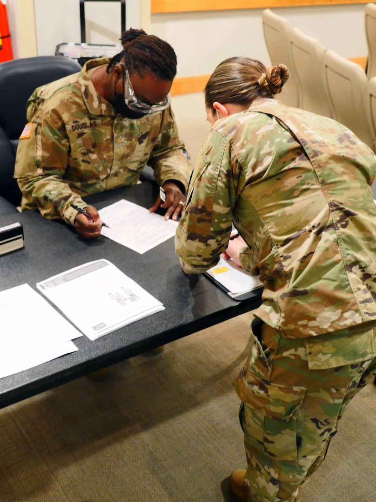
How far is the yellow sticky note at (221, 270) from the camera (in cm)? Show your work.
Opposite edges: (213, 272), (227, 268)
Actual size ~ 4.4 cm
Size in pixels = sqrt((227 - 213)**2 + (272 - 268)**2) = 15 px
Focal length ~ 510 px
Depth = focal length * actual size / size in pixels = 510 * 4.4 / 15 = 149.6 cm
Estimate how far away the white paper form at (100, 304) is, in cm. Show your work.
Opposite edges: (36, 284), (164, 308)
Actual size ~ 34.0 cm
Size in pixels = sqrt((164 - 36)**2 + (308 - 284)**2) = 130 px
Depth = focal length * actual size / size in pixels = 510 * 34.0 / 130 = 133.4 cm
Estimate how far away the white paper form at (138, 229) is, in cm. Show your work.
Opposite edges: (98, 210), (167, 240)
Actual size ~ 24.6 cm
Size in pixels = sqrt((167 - 98)**2 + (240 - 210)**2) = 75 px
Depth = focal length * actual size / size in pixels = 510 * 24.6 / 75 = 167.3 cm
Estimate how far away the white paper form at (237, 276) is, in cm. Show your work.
Opposite edges: (217, 264), (256, 295)
Actual size ~ 14.2 cm
Size in pixels = sqrt((256 - 217)**2 + (295 - 264)**2) = 50 px
Depth = focal length * actual size / size in pixels = 510 * 14.2 / 50 = 144.8 cm
